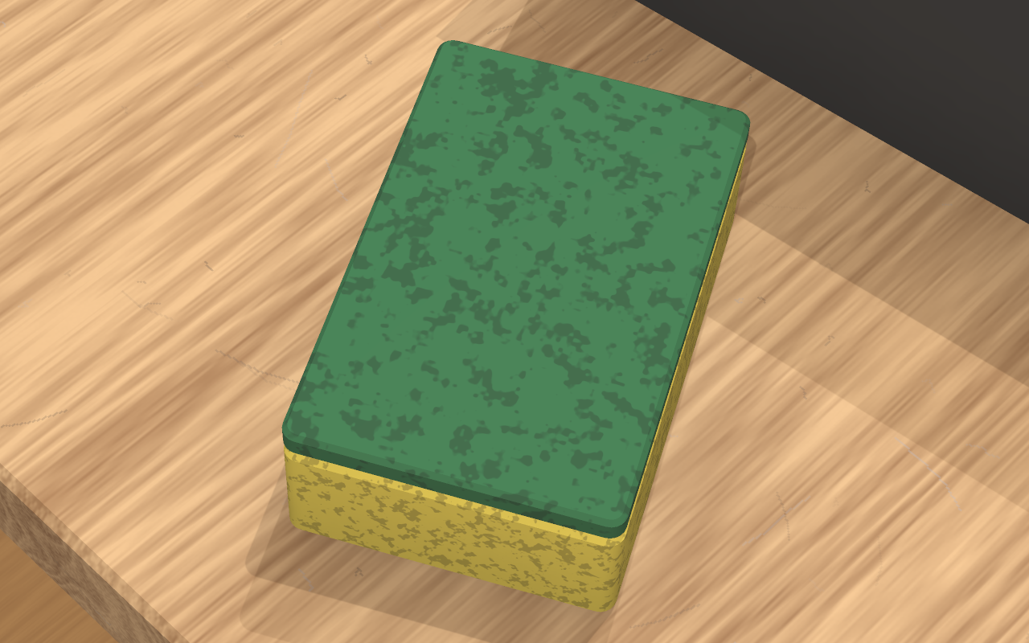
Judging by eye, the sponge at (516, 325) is 46.4 cm from the camera.
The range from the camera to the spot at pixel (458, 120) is 49.1 cm.
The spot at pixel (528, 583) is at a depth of 46.6 cm.
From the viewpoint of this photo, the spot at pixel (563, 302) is 46.7 cm away.
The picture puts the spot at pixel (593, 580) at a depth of 45.8 cm.
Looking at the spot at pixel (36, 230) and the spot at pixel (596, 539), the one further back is the spot at pixel (36, 230).
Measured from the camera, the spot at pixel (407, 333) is 46.2 cm away.
